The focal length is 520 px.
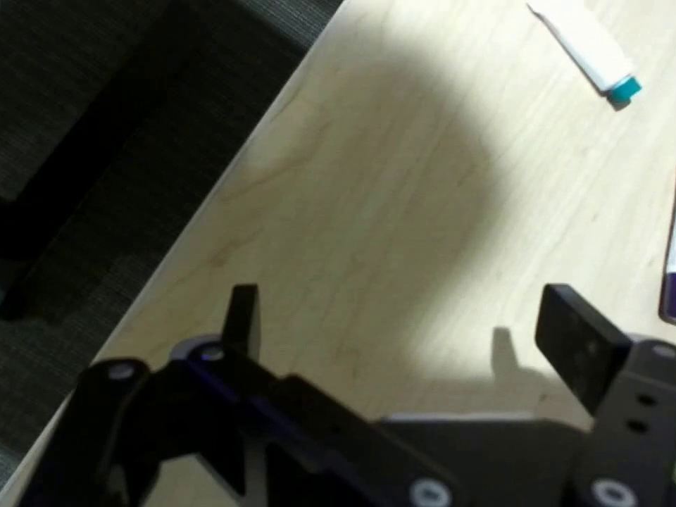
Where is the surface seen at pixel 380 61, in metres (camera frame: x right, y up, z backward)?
(0.020, 0.092, -0.251)

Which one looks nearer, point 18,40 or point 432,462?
point 432,462

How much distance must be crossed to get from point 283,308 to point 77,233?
0.838 metres

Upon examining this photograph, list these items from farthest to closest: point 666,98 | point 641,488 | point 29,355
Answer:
point 29,355 → point 666,98 → point 641,488

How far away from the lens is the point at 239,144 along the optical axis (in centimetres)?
100.7

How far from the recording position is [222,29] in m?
1.010

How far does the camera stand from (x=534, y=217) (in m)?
0.260

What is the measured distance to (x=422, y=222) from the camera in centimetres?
24.8

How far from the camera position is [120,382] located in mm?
100

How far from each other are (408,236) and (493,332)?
0.061 m

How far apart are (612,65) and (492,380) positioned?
0.165 meters

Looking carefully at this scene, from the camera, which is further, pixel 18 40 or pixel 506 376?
pixel 18 40

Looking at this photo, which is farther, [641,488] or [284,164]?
[284,164]

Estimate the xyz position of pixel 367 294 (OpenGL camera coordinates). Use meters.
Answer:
(0.014, -0.019, -0.240)

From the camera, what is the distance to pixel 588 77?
0.271 metres

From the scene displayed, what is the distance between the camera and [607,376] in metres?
0.132

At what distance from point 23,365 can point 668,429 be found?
3.393ft

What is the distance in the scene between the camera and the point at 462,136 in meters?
0.256

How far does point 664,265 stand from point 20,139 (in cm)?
101.5

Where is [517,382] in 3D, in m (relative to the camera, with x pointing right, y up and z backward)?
(0.085, -0.062, -0.252)

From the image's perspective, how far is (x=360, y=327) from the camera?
239mm

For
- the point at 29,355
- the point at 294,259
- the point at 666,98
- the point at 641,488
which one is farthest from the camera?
the point at 29,355

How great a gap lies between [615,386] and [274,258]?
15.7 cm
